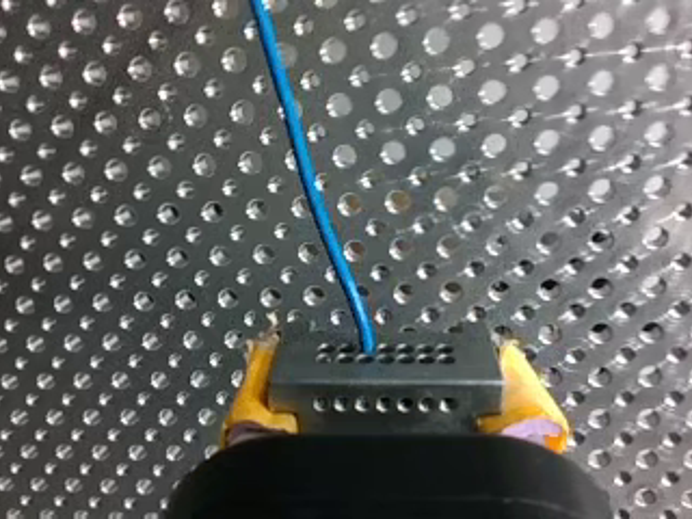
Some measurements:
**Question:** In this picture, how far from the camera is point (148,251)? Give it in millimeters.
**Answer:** 294 mm

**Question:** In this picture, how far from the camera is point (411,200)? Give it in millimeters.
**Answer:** 266 mm

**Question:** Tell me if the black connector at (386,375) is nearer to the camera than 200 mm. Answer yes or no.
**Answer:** yes

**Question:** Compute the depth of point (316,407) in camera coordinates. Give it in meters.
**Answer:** 0.114 m

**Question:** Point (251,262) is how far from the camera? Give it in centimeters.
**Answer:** 28.7 cm

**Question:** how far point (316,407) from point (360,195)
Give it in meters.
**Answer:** 0.164 m

